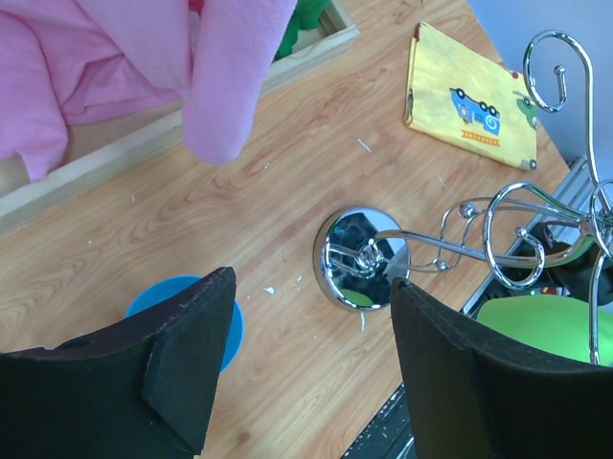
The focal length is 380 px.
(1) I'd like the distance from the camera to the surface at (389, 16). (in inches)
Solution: 23.7 in
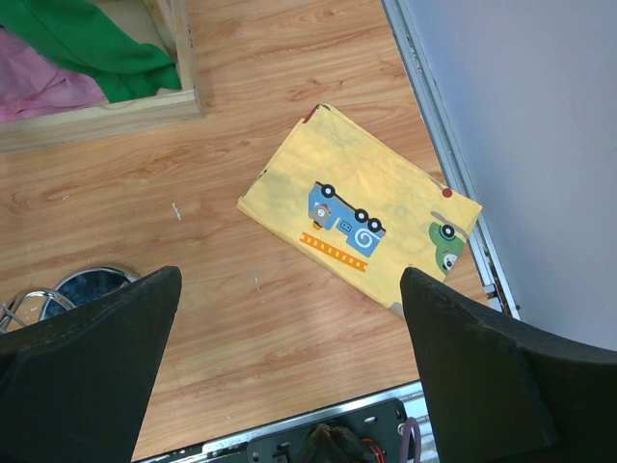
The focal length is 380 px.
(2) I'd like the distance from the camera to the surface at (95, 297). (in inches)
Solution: 18.3 in
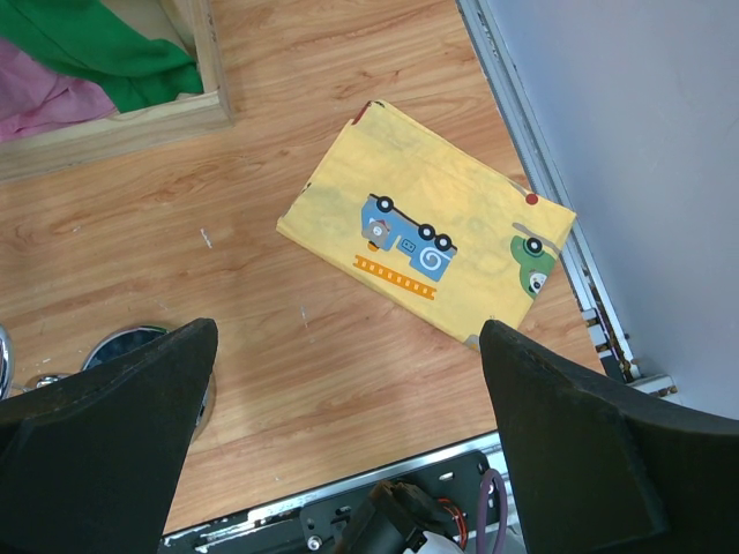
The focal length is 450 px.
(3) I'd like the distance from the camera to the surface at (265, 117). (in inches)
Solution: 21.4 in
